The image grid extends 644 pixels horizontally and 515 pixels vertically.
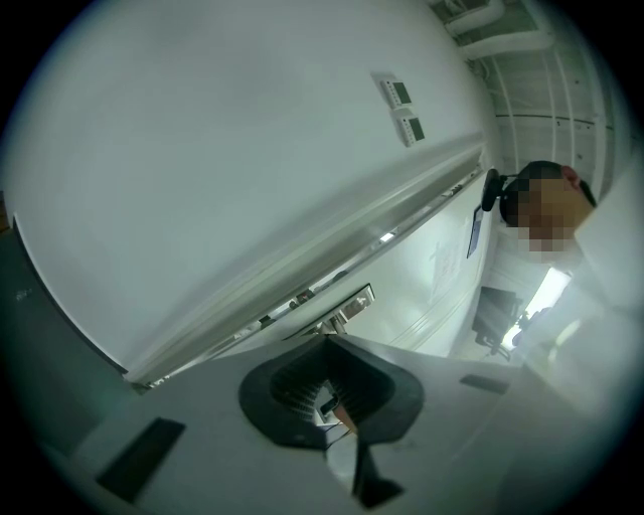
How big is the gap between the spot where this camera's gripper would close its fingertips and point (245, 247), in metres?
0.265

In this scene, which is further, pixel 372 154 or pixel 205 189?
pixel 372 154

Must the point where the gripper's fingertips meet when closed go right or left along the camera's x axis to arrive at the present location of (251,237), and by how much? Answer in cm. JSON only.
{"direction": "left", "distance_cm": 15.6}

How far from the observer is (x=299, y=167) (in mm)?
276

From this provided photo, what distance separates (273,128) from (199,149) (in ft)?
0.474

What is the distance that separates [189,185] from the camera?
216 millimetres

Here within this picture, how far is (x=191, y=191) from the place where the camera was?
0.221 meters

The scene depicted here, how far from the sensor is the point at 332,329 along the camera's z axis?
1.295 feet

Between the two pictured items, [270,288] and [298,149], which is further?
[270,288]

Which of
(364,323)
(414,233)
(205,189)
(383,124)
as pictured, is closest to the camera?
(205,189)

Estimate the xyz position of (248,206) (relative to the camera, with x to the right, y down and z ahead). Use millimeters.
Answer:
(-146, -104, 271)

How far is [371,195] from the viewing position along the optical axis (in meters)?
0.345

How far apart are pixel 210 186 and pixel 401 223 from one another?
0.455 metres

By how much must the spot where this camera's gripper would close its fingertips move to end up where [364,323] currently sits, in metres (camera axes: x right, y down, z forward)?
(0.138, 0.168, 0.383)

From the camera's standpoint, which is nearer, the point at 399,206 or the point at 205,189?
the point at 205,189

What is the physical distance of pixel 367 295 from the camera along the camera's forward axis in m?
0.401

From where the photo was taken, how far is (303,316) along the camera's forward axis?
350 mm

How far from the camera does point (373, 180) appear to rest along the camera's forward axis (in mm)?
337

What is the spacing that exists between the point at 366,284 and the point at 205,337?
45.9 cm

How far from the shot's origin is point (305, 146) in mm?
263

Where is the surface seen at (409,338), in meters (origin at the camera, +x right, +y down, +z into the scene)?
(0.511, 0.468, 0.770)

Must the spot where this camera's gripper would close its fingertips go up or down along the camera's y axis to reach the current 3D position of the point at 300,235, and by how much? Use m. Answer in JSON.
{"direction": "up", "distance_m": 0.105}

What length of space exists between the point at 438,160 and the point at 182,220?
713 millimetres

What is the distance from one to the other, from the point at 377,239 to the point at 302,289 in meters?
0.224

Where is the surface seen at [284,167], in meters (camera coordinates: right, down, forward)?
(-0.075, -0.181, 0.267)

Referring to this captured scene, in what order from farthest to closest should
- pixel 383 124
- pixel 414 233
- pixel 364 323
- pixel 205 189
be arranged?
pixel 364 323 > pixel 414 233 > pixel 383 124 > pixel 205 189

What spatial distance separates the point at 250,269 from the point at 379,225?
327 millimetres
